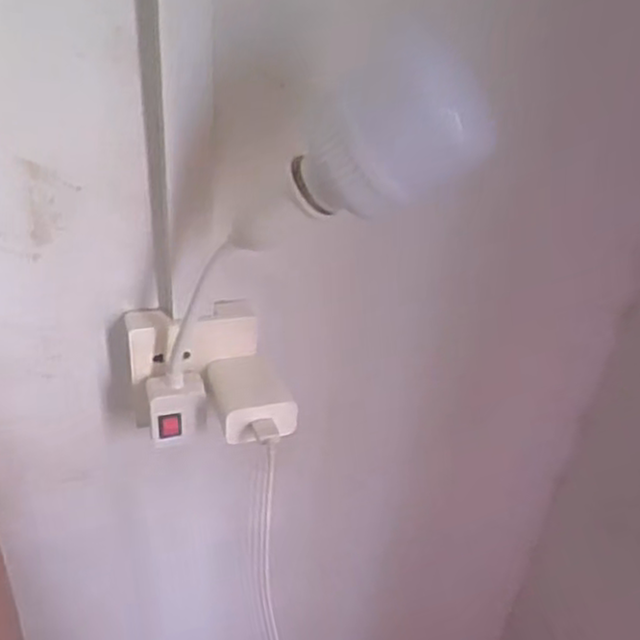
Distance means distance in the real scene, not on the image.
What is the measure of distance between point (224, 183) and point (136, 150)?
53 millimetres

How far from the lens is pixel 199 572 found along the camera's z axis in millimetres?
638

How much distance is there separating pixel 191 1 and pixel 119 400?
26.9cm

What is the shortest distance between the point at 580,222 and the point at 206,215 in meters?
0.339

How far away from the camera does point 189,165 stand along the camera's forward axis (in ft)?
1.348

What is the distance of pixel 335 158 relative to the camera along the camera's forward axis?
1.064 feet

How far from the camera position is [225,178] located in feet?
1.409

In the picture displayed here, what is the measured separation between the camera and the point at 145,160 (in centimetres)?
41.7

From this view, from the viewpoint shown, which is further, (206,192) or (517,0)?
(517,0)

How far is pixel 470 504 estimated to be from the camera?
0.788 metres

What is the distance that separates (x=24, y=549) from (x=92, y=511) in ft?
0.197

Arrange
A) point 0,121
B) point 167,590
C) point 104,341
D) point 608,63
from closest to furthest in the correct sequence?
point 0,121
point 104,341
point 608,63
point 167,590

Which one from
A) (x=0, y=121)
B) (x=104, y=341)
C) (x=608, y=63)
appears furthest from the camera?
(x=608, y=63)

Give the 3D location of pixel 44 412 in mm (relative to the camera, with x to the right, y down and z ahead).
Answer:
(-192, 65, 494)

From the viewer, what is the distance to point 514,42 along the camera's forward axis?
626 millimetres

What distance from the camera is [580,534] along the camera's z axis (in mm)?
690

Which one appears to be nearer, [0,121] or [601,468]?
[0,121]

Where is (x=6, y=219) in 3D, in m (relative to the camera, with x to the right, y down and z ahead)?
(-0.179, -0.057, 0.411)

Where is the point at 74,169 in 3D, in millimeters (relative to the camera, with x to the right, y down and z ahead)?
(-139, -85, 408)

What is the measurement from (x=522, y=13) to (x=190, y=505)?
498 mm

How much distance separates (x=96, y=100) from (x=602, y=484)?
53.8 centimetres

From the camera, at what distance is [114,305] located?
0.463 meters

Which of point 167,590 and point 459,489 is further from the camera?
point 459,489
